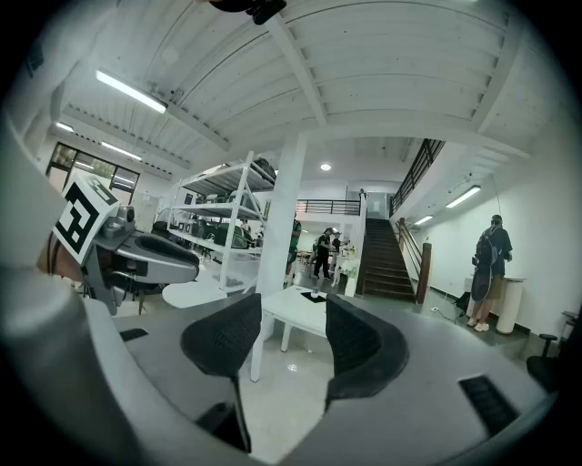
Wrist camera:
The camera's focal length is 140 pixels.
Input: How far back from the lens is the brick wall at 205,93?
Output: I can't answer that: there isn't a brick wall in the photo.
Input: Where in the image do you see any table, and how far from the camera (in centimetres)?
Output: 300,312, 79cm
